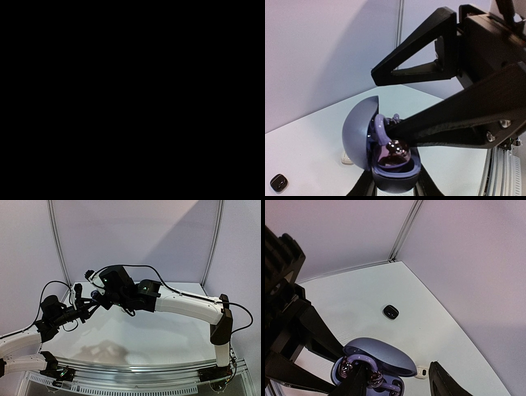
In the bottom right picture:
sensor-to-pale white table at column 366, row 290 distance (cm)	53.8
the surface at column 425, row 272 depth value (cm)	67.3
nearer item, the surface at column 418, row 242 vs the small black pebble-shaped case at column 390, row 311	small black pebble-shaped case at column 390, row 311
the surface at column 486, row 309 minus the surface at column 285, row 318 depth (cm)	40.3
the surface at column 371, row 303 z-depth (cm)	50.7
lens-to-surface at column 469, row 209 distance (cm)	41.4
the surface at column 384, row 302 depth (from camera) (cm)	53.1
